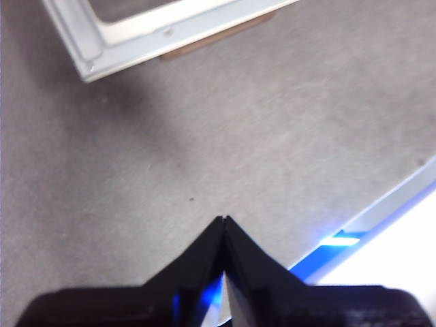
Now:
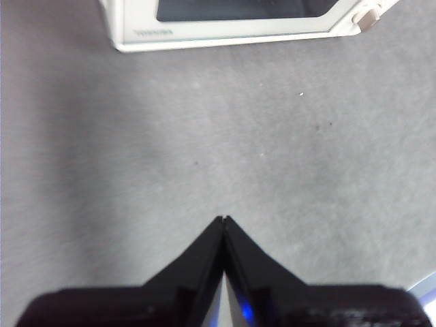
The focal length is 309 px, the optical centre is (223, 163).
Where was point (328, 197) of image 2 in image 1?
[316, 73]
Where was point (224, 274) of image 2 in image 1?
on the gripper
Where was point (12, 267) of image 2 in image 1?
out of view
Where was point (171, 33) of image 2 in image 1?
out of view
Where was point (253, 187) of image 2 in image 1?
[220, 78]
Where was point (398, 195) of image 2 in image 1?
[405, 55]
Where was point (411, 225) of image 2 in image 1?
[426, 87]
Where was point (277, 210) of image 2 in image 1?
[255, 99]
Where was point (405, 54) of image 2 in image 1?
out of view
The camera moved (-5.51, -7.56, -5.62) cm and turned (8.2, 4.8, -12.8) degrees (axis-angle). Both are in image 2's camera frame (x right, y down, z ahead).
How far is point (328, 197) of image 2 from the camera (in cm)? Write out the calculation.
Match in image 1: (316, 73)
Lens distortion: small
With the camera's turn undone = (316, 73) rotated by (-8.2, -4.8, 12.8) degrees = (298, 139)
Shift in y = 139 - 197 = -58 px
Pixels from centre = 139 - 163 = -24 px
Depth = (focal length * move down - pixels from centre * move ahead) / shift = (309 * (-7.56) - (-24) * (-5.62)) / (-58) = (-2336.04 - 134.88) / (-58) = -2470.92 / (-58) = 42.6 cm
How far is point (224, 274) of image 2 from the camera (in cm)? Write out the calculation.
Match in image 1: it moves with the camera, so can't triangulate
Estimated depth ≈ 11.4 cm
